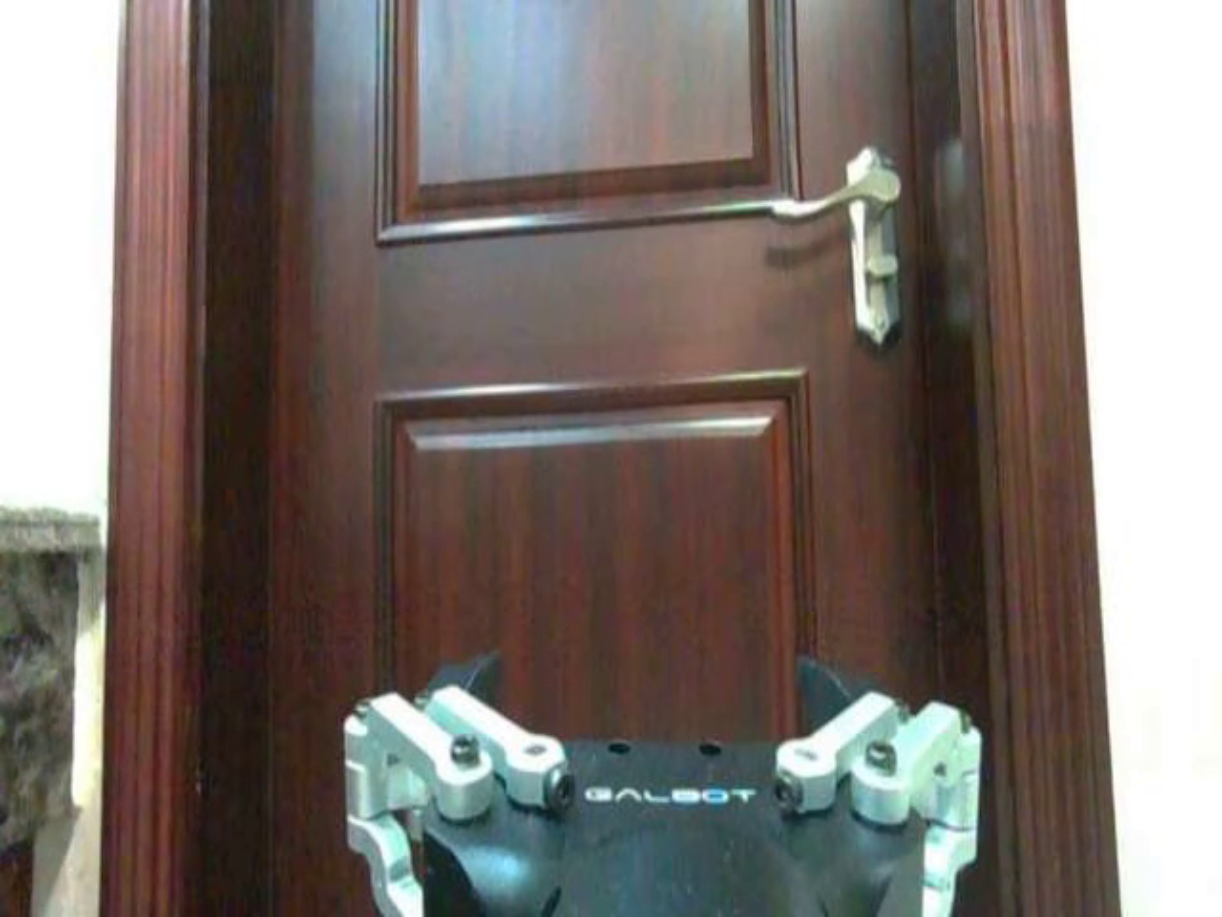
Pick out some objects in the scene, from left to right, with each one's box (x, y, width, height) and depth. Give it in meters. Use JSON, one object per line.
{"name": "brown wooden door", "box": [271, 0, 665, 913], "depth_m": 0.646}
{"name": "silver door handle", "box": [771, 147, 130, 199], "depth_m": 0.597}

